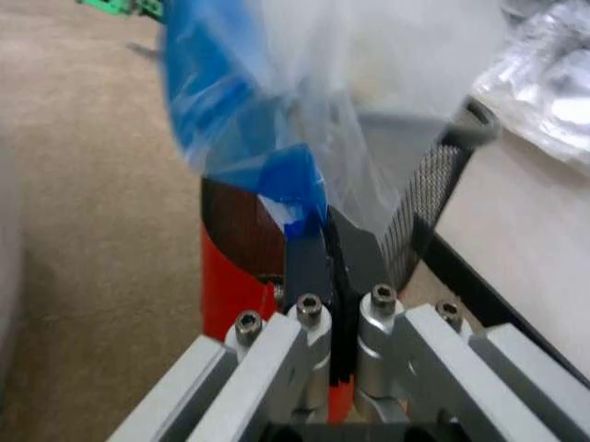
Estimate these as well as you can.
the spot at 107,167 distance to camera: 55.9 cm.
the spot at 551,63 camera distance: 35.5 cm.
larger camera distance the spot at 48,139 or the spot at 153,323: The spot at 48,139.
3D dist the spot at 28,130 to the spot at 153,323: 46.6 cm.
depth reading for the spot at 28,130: 57.9 cm.
